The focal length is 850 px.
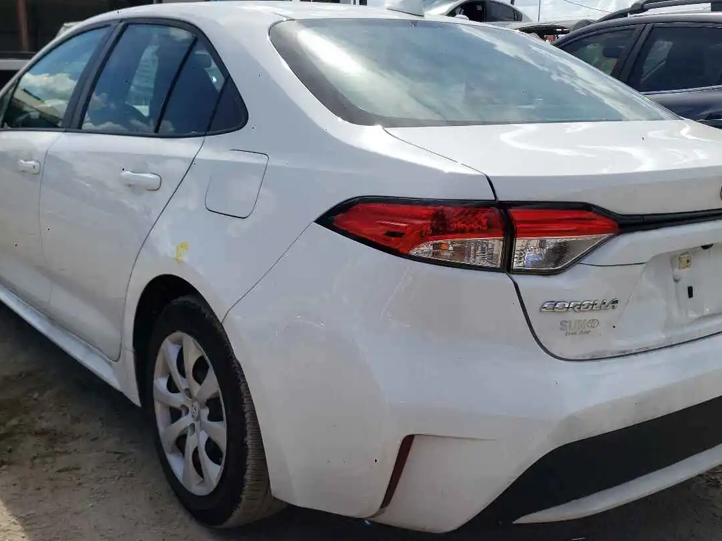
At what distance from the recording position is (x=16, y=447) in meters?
3.14

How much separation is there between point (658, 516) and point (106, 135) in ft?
7.62

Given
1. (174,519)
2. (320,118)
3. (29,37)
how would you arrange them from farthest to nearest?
1. (29,37)
2. (174,519)
3. (320,118)

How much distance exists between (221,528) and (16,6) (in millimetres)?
29947

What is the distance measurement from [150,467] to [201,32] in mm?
1534

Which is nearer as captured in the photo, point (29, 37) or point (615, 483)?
point (615, 483)

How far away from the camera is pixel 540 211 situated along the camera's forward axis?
6.27ft

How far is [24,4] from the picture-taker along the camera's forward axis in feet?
90.3

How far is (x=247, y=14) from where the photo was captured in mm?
2812

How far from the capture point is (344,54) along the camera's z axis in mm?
2590

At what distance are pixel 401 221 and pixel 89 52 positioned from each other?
84.3 inches

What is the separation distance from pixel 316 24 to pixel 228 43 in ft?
0.98

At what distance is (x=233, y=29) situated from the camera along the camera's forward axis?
8.93 ft

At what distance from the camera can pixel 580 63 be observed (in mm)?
3205

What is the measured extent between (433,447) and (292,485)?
46 cm

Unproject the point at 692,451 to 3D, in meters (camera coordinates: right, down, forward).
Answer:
(0.86, 0.47, 2.21)

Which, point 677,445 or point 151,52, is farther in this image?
point 151,52

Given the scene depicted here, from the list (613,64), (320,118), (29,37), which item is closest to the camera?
(320,118)

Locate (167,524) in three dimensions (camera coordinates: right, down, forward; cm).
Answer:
(-61, 80, 265)

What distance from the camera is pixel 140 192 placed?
274 cm

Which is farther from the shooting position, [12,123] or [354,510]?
[12,123]

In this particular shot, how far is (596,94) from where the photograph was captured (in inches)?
112

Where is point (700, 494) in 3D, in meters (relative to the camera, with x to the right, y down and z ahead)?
(1.15, 0.76, 2.87)
